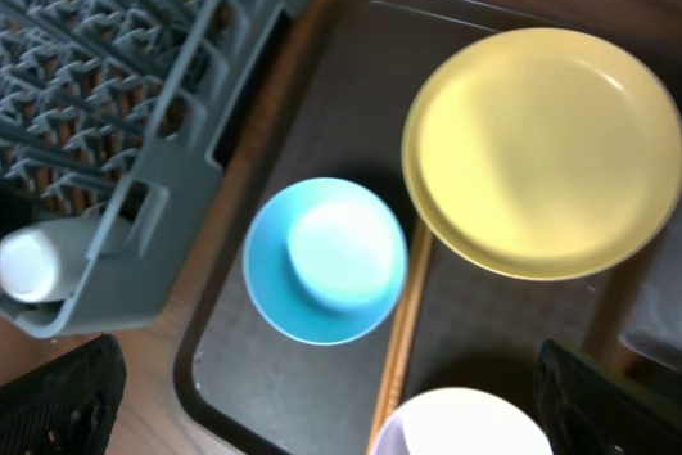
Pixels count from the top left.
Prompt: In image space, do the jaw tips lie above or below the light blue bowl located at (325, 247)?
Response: Below

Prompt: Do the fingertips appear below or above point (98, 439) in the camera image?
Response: Above

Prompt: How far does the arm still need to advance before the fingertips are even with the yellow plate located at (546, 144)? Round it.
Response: 24 centimeters

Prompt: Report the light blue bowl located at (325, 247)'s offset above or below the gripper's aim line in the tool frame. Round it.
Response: 9 centimeters down

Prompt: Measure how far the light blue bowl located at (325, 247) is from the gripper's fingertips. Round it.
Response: 25 centimeters

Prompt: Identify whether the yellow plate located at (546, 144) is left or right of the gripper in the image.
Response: Right

